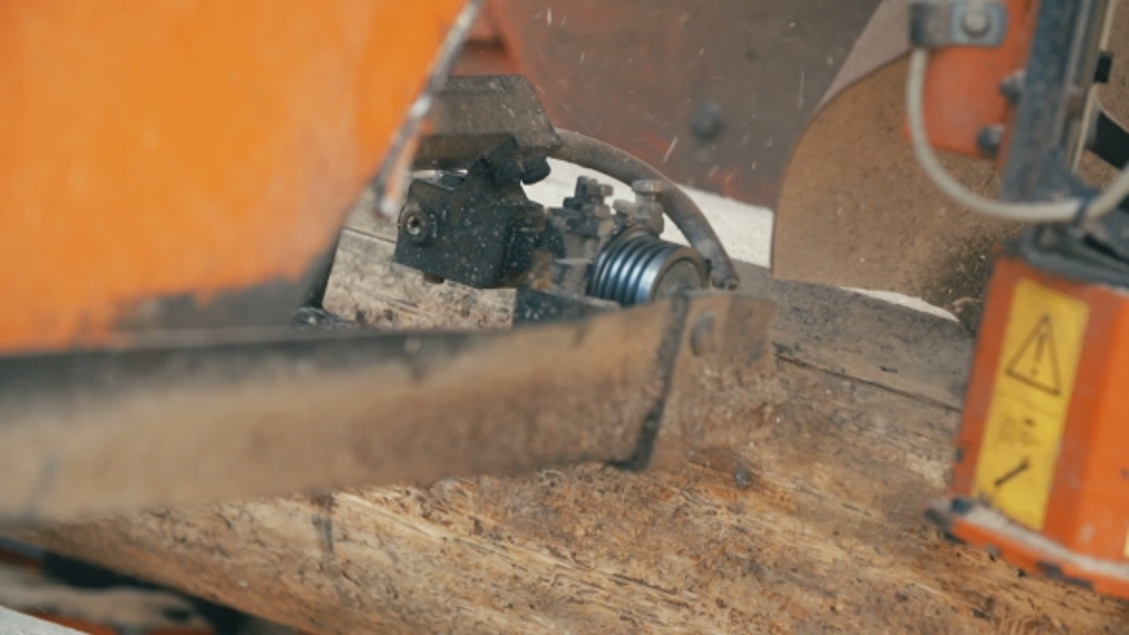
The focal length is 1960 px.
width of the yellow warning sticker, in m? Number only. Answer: 0.05
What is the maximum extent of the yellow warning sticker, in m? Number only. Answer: 0.15
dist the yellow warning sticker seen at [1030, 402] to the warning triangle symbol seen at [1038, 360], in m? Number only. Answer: 0.03
